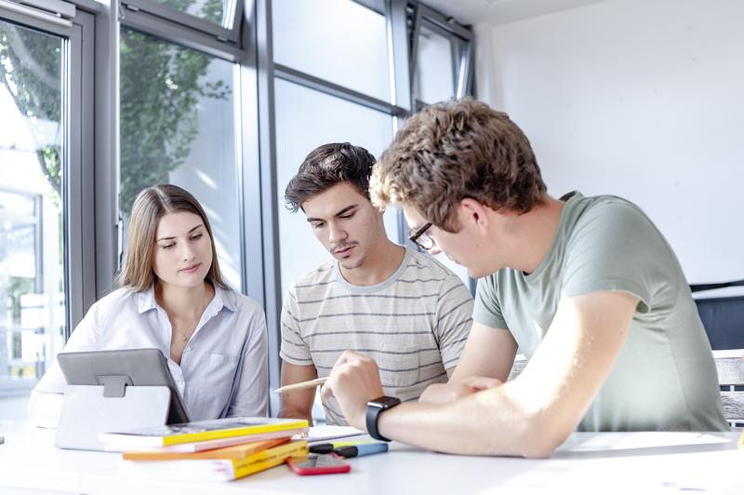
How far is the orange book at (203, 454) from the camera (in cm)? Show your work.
Edges: (123, 457), (290, 441)
Real size ~ 22.8 cm
Size in the image = sqrt((290 - 123)**2 + (457 - 441)**2) = 168 px
Focal length ~ 780 px
Depth = focal length * real size / size in the image = 780 * 22.8 / 168 = 105.9 cm
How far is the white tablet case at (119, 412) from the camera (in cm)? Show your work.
Edges: (59, 414), (167, 420)
Real size ~ 19.8 cm
Size in the image = sqrt((167 - 59)**2 + (420 - 414)**2) = 108 px
Depth = focal length * real size / size in the image = 780 * 19.8 / 108 = 143.0 cm
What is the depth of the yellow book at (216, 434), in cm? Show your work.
Edges: (103, 446), (308, 423)
Real size ~ 29.7 cm
Size in the image = sqrt((308 - 103)**2 + (446 - 423)**2) = 206 px
Depth = focal length * real size / size in the image = 780 * 29.7 / 206 = 112.5 cm
